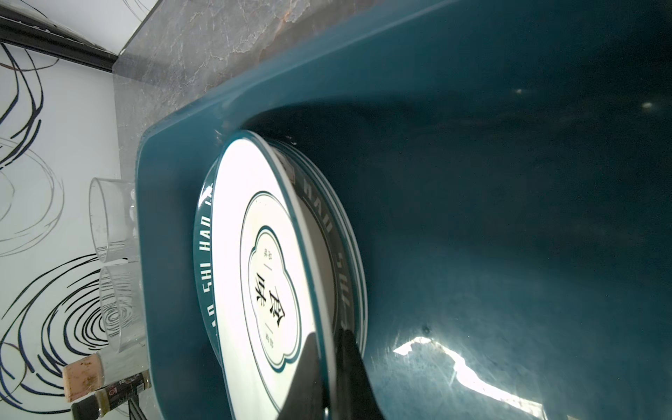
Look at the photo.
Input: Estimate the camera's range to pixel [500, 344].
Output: 113 millimetres
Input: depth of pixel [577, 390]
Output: 98 millimetres
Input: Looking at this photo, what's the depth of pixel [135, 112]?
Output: 425 millimetres
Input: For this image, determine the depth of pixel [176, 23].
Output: 306 millimetres
